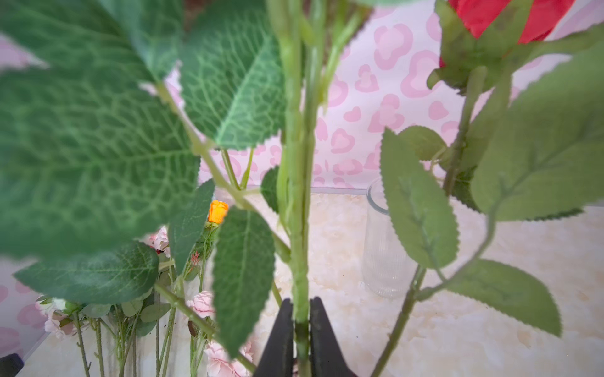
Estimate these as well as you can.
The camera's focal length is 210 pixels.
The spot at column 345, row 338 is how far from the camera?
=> around 33.5 centimeters
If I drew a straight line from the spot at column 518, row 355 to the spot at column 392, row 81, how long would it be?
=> around 42.4 centimeters
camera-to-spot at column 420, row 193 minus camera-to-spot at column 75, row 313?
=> around -33.8 centimeters
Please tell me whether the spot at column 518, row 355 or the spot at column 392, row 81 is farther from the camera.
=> the spot at column 392, row 81
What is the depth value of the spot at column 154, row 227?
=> around 6.2 centimeters
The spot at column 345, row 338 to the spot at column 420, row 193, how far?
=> around 33.7 centimeters
